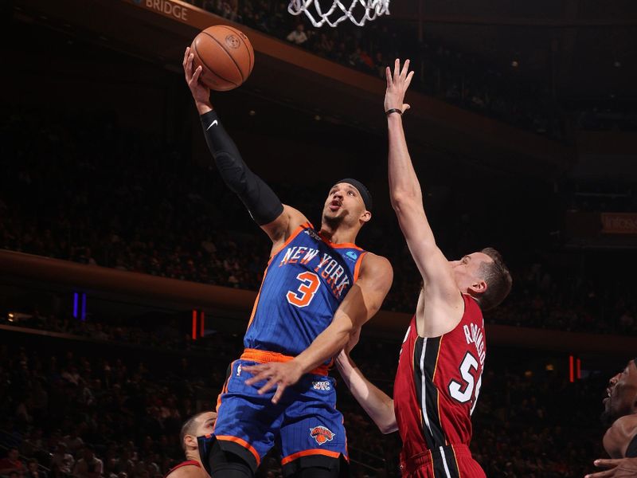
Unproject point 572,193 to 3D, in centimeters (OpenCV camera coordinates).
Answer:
(824, -148, 2742)

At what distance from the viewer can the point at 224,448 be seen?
4.10m

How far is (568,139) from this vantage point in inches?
1038

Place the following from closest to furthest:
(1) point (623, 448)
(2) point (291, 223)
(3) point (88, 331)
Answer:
(1) point (623, 448), (2) point (291, 223), (3) point (88, 331)

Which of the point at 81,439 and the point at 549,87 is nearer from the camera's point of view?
the point at 81,439

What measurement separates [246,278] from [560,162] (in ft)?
38.6

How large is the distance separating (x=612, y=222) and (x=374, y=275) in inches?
941

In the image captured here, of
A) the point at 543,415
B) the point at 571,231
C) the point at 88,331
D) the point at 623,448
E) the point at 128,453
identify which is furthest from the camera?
the point at 571,231

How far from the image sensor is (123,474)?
37.9ft

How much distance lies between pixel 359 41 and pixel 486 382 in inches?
374

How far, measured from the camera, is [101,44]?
18.2m

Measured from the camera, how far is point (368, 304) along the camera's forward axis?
448 cm

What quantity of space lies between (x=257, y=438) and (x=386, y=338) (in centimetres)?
1860

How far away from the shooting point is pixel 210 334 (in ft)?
66.5

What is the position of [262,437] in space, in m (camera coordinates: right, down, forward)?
(-0.28, 0.99, 4.22)

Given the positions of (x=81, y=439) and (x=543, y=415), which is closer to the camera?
(x=81, y=439)

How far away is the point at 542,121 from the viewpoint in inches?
1021

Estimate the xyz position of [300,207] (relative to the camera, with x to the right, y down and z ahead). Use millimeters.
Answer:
(-482, -846, 22781)

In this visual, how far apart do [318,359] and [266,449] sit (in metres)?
0.55

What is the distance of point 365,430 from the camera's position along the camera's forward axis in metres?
17.4

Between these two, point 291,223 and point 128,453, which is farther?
point 128,453

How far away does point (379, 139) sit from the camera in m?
24.9

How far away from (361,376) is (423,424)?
925 mm
